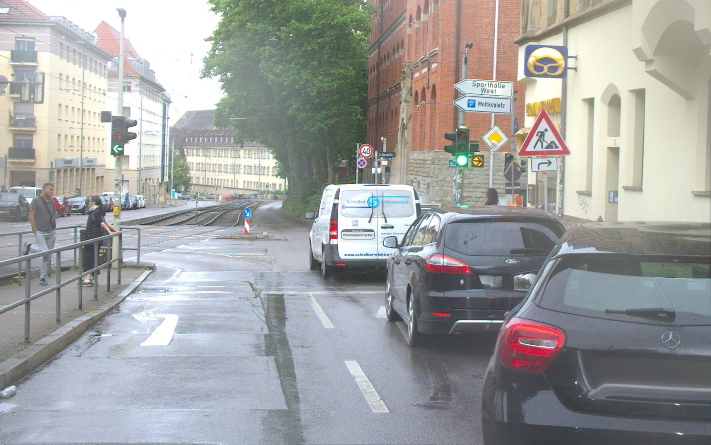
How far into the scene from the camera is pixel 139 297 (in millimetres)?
20074

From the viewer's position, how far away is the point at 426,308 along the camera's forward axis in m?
12.2

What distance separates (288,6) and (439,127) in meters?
24.8

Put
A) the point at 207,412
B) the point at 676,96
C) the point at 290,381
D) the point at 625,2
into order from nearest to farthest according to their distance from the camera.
1. the point at 207,412
2. the point at 290,381
3. the point at 676,96
4. the point at 625,2

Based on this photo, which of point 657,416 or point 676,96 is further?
point 676,96

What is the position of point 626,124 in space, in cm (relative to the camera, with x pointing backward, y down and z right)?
(-2462, -181, 529)

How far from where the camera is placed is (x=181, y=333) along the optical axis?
1452 cm

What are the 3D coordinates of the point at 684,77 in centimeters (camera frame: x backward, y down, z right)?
(-1909, -210, 498)

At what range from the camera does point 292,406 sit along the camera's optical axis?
31.2 feet

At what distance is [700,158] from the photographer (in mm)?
19461

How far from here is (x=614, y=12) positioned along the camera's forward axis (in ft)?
80.7

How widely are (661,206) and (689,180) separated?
1.45 meters

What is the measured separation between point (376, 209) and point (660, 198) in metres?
5.22

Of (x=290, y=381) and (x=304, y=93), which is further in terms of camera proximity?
(x=304, y=93)

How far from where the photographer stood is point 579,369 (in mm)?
5570

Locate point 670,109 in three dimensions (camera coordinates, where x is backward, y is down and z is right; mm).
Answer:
(-21024, -1788, 5252)

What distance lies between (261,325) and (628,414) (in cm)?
1034

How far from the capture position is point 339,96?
75.9 metres

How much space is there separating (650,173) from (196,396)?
575 inches

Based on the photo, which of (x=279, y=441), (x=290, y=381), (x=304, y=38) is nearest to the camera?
(x=279, y=441)

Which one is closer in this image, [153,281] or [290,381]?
[290,381]

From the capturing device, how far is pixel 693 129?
64.9ft

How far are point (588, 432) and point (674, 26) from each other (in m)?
13.8
